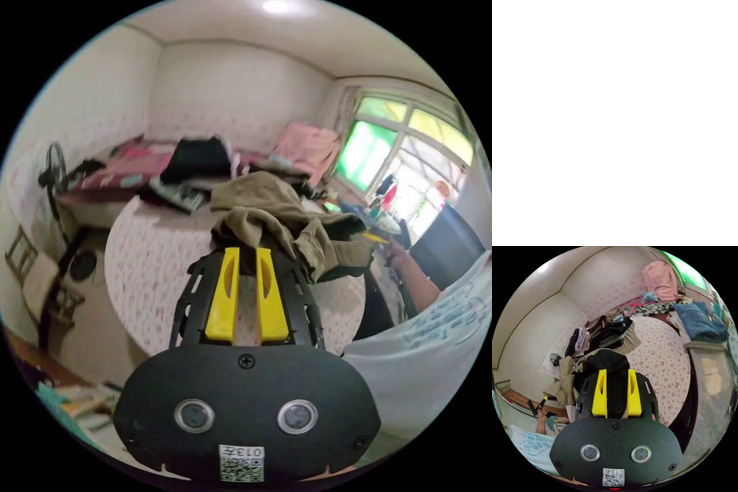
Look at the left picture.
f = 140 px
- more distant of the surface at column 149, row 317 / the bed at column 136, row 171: the bed at column 136, row 171
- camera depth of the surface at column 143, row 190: 18.8 in
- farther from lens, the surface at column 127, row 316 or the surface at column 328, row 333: the surface at column 328, row 333
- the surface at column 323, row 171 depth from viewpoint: 67.4 in
